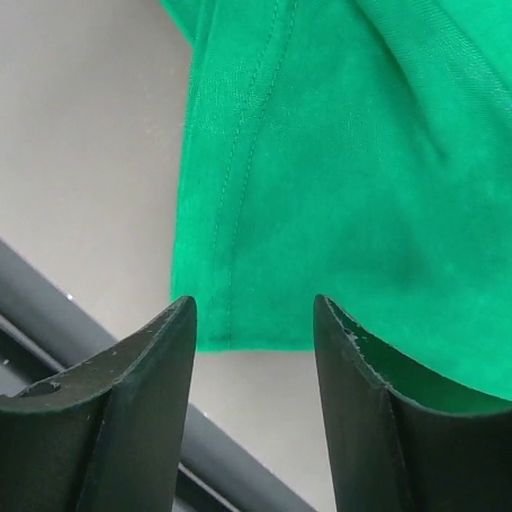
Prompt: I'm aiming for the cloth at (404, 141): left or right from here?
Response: The answer is right.

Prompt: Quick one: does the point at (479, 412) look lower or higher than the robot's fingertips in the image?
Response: The point at (479, 412) is lower in the image.

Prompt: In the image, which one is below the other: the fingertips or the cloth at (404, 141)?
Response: The fingertips appear below the cloth at (404, 141) in the image.

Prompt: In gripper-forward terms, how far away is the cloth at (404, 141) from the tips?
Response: Looks like 4.0 cm.

